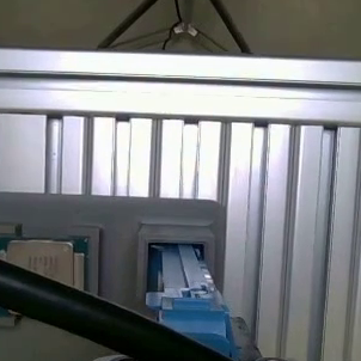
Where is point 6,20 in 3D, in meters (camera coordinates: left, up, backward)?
(0.412, 0.377, -1.109)

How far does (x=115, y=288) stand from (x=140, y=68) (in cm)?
12.8

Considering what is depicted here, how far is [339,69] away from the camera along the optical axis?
27.9 centimetres

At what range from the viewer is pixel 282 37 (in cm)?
116.1

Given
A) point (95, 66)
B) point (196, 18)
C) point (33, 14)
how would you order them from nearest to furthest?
point (95, 66) < point (196, 18) < point (33, 14)

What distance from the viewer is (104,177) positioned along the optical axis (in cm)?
27.5

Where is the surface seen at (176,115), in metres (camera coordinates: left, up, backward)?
(0.003, 0.038, -0.277)

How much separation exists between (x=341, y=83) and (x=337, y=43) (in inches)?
38.19

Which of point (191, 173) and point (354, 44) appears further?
point (354, 44)

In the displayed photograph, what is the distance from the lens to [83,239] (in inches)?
10.10

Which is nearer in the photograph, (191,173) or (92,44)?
(191,173)

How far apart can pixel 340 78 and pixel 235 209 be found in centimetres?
9.7

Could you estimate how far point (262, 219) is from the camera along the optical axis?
279mm

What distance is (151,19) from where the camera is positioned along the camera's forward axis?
1051 millimetres

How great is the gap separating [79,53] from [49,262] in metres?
0.12

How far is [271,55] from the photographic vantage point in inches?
11.03

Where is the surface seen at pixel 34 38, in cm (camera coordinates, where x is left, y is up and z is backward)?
(34.3, 33.3, -110.9)

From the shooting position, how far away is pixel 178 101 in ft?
0.91

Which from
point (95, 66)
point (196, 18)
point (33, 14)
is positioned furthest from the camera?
point (33, 14)

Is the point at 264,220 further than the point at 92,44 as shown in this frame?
No

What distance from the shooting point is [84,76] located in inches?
10.89

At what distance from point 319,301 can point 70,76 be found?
0.20 m

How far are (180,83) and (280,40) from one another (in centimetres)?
95.5
